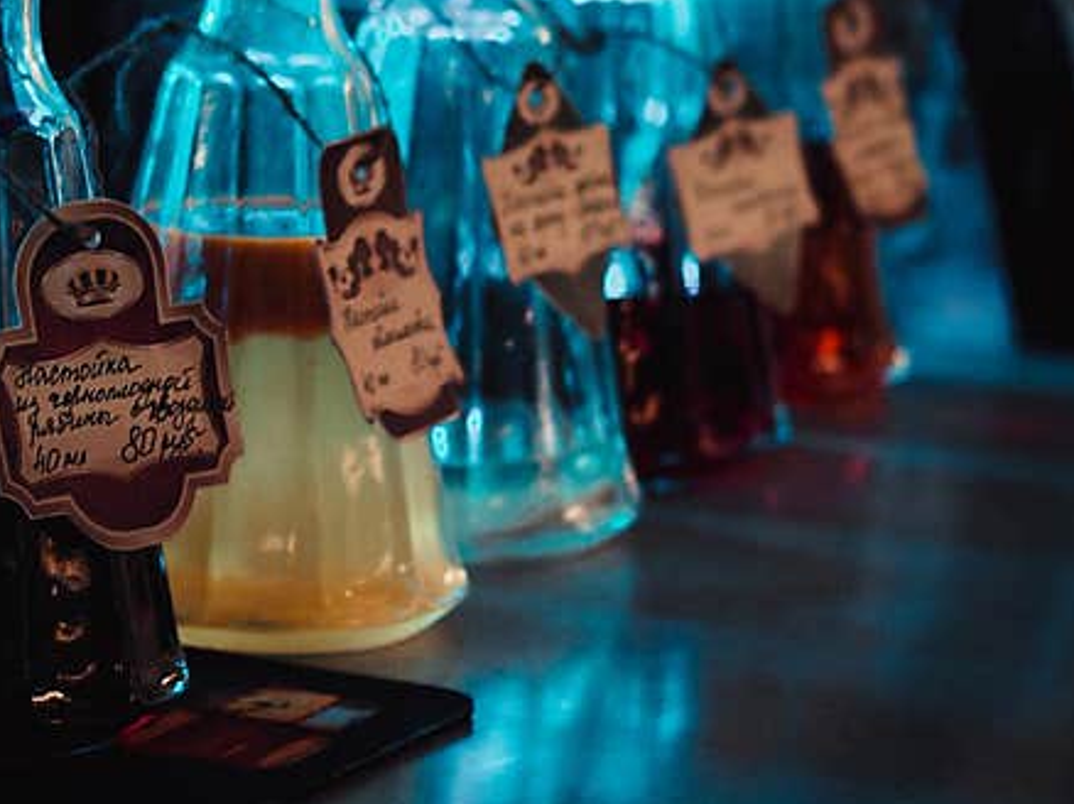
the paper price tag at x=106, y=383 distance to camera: 107.9 cm
